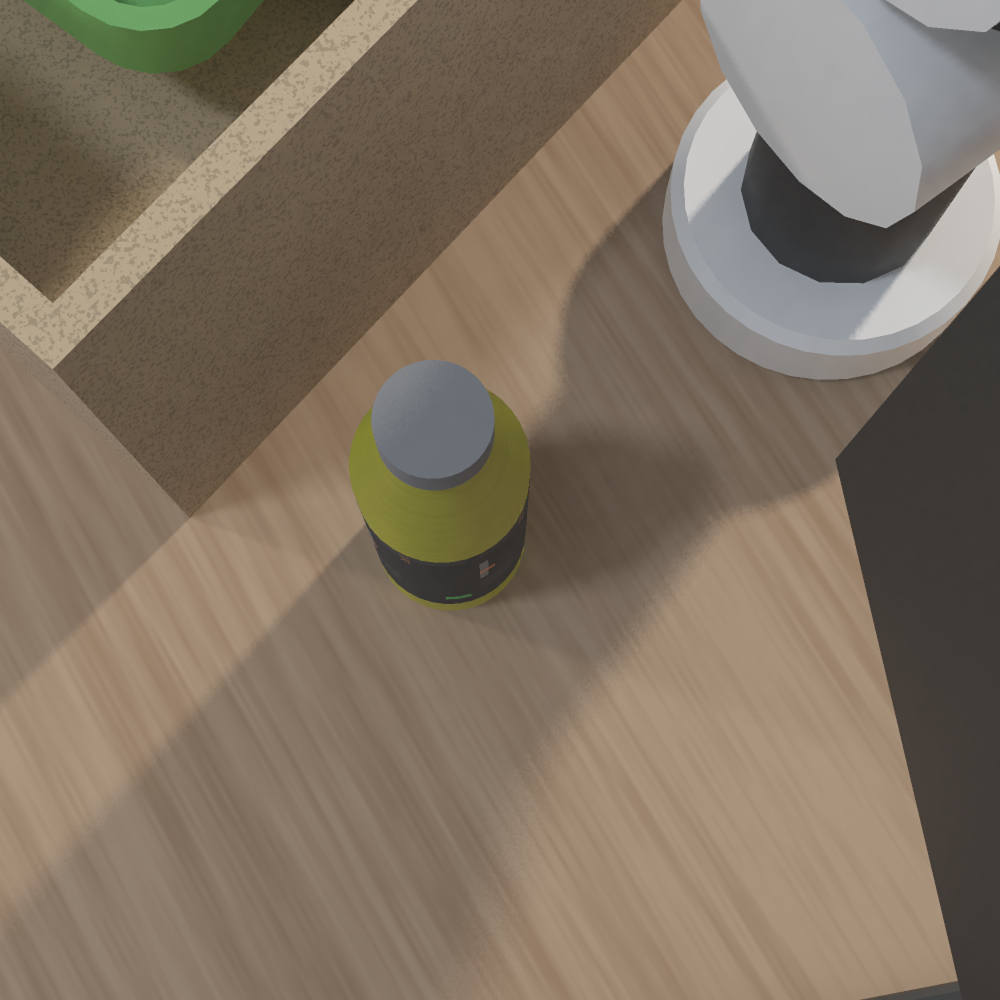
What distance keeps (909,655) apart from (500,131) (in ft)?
0.75

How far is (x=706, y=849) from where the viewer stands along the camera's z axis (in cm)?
51.7

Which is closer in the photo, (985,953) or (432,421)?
(985,953)

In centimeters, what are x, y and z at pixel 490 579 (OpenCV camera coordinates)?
(-0.3, 2.5, 49.7)

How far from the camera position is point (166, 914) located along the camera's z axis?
51.3cm

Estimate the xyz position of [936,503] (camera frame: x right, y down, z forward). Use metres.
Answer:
(0.092, 0.001, 0.338)

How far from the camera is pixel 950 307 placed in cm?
52.1

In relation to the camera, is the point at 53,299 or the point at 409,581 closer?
the point at 409,581

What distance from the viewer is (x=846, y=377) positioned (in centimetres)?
54.5

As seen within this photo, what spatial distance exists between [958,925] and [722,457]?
205 millimetres

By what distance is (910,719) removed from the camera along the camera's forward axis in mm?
388

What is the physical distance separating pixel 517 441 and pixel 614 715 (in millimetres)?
134

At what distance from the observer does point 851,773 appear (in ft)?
1.71

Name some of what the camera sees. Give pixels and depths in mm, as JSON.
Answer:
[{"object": "bottle", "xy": [442, 485], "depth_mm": 397}]

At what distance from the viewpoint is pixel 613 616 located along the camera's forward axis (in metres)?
0.53

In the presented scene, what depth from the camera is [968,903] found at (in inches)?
14.46

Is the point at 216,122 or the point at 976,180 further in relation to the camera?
the point at 216,122
